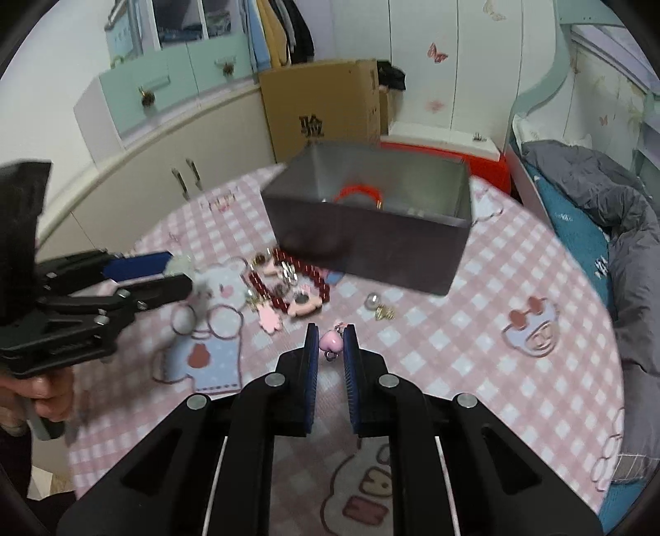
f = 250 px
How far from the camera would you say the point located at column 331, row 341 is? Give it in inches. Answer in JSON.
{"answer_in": 5}
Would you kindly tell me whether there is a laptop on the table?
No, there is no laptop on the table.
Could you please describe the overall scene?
A black gripper holds a small pink bead-like item above a round table with a cartoon-patterned cloth, where a dark open box and some beaded jewelry sit. Another gripper and part of a hand appear on the left. Behind the table are pale cabinets, a cardboard box and a bed with grey and teal bedding.
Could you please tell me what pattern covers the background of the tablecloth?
Pink and white gingham checks
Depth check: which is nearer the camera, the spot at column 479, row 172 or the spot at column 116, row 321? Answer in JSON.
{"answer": "spot at column 116, row 321"}
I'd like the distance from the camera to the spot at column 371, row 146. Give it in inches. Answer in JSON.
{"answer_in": 8}
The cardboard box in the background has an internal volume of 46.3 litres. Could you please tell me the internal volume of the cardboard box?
The cardboard box has an internal volume of 46.3 litres.
